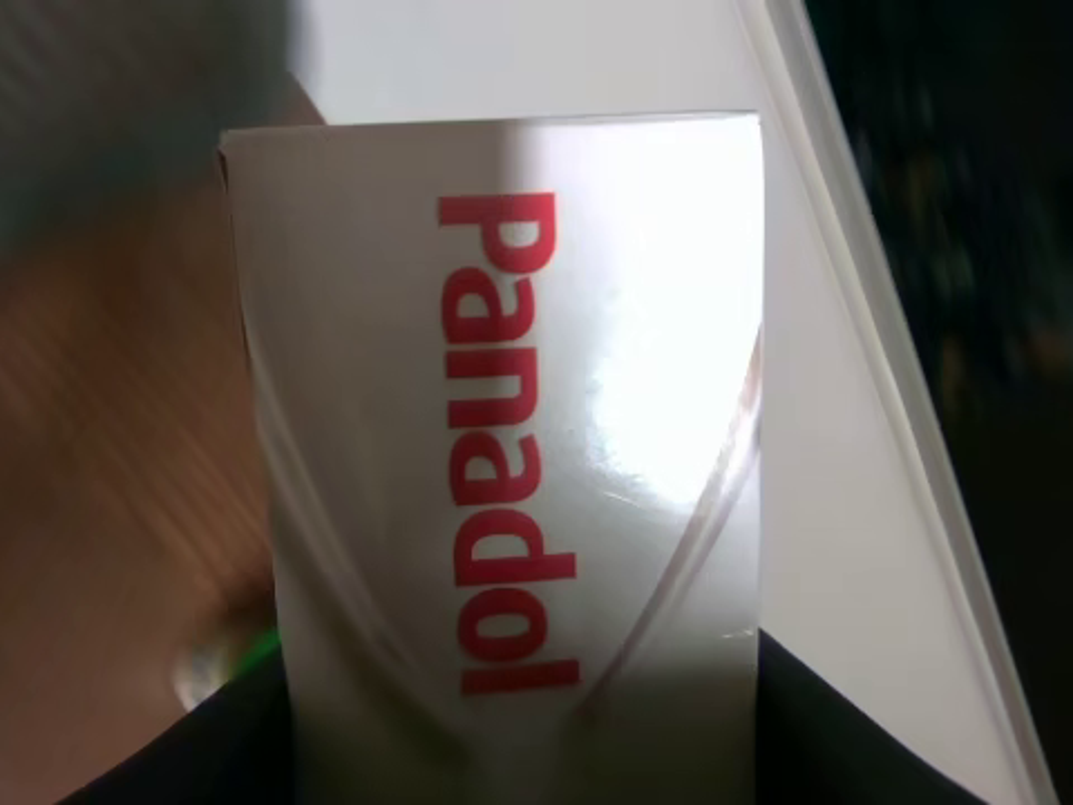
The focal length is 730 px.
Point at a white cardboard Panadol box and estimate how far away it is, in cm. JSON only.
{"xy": [501, 269], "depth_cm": 6.6}
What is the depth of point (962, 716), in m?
0.832
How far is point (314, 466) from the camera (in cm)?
6.9
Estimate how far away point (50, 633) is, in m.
0.423
